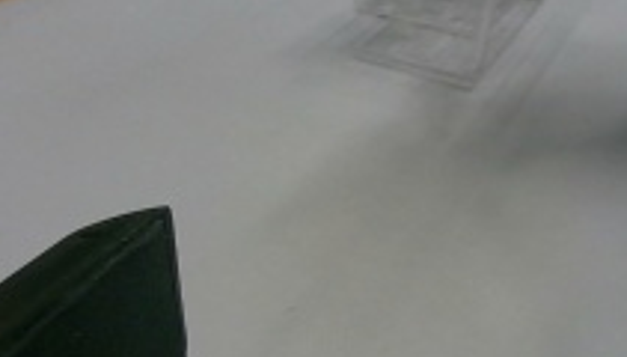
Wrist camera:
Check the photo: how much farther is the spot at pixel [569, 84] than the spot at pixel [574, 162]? 0.063 m more distance.
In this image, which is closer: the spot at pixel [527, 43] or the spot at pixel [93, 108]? The spot at pixel [93, 108] is closest.
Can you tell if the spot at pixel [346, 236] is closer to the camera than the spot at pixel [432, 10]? Yes
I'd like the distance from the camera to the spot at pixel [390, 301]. It's 0.247 m away.
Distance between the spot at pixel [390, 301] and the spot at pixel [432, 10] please Roughly 0.204 m.
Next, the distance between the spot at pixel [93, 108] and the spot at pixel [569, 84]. Looks like 0.271 m.
